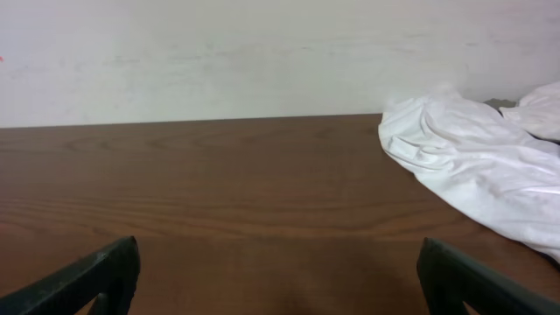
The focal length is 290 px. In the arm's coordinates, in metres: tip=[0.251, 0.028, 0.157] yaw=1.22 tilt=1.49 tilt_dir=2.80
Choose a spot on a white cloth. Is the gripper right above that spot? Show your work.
White cloth: at (473, 157)
Going straight down, the gripper lands: below the image
Error right in the image ≈ 0.247 m
Error up in the image ≈ 0.265 m
Image right, in the arm's axes = (cos(yaw), sin(yaw)) = (cos(1.22), sin(1.22)) = (0.344, 0.939)
Image up, in the arm's axes = (-sin(yaw), cos(yaw)) = (-0.939, 0.344)
Move = error right × image right + error up × image up = 0.247 × (0.344, 0.939) + 0.265 × (-0.939, 0.344) = (-0.164, 0.323) m
Goal = tip + move = (0.251, 0.028) + (-0.164, 0.323) = (0.087, 0.351) m
Length of the move = √((-0.164)² + 0.323²) = 0.362 m
Lined up (within 0.02 m)? 0.362 ≥ 0.02, so no
